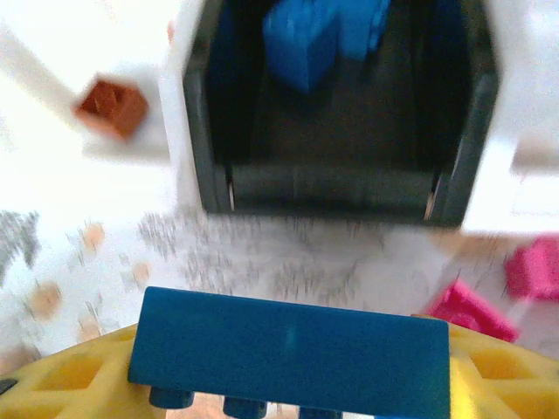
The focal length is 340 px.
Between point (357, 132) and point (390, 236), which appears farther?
point (357, 132)

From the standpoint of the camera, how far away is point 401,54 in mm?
223

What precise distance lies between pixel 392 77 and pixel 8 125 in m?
0.224

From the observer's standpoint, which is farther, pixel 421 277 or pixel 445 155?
pixel 421 277

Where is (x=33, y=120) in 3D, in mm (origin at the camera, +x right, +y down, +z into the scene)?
(-144, -51, 195)

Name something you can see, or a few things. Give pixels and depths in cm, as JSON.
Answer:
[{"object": "blue brick", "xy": [288, 349], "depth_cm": 6.3}]

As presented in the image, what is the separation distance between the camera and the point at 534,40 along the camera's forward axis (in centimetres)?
21.5

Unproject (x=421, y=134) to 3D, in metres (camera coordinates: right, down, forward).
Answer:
(0.077, -0.041, 0.188)

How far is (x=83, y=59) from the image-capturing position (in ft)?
0.761

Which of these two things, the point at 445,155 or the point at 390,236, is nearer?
the point at 445,155

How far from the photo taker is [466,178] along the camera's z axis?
0.460 ft

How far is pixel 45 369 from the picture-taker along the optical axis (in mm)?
66

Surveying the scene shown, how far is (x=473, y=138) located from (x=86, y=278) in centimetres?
21.0

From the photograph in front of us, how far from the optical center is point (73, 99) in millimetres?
225

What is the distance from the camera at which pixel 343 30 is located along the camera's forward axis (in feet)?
0.695

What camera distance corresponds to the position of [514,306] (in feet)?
0.534

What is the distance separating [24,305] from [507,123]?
0.258 m

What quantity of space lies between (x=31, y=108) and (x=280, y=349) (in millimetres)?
212
